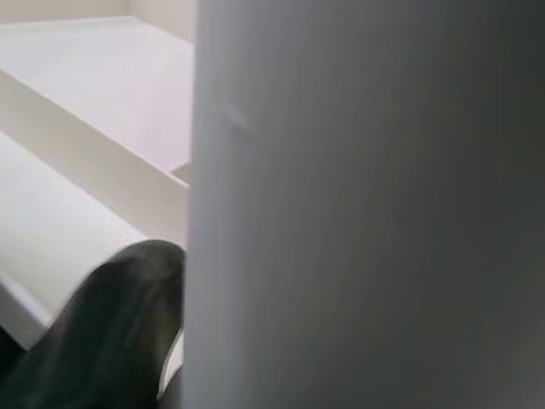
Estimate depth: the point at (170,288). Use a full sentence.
From where the picture was taken, the point at (170,288) is about 2.9 inches away.

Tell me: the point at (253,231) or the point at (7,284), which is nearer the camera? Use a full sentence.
Of the point at (7,284) and the point at (253,231), the one nearer the lens is the point at (253,231).

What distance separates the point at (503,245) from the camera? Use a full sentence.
The camera sees the point at (503,245) at a depth of 2.1 inches.

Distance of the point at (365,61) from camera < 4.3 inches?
Yes.

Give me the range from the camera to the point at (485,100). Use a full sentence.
In this image, the depth of the point at (485,100) is roughly 1.9 inches.

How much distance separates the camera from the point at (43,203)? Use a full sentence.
The point at (43,203) has a depth from the camera of 6.6 inches.

